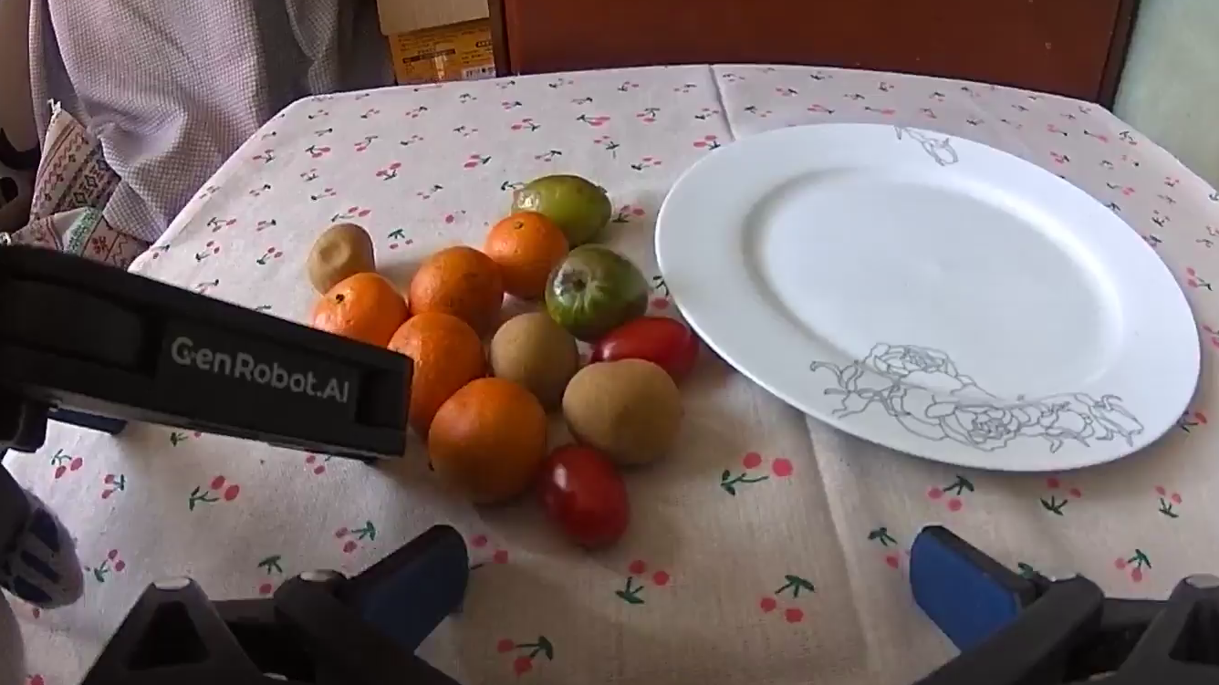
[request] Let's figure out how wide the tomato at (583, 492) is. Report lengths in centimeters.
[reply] 2.6 centimeters.
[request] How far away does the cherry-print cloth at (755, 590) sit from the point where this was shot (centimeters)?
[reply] 14.9 centimeters.
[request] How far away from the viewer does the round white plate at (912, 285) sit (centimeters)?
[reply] 22.8 centimeters.
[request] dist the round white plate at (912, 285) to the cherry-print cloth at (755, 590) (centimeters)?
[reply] 12.9 centimeters.
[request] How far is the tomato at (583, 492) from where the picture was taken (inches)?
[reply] 6.0 inches.
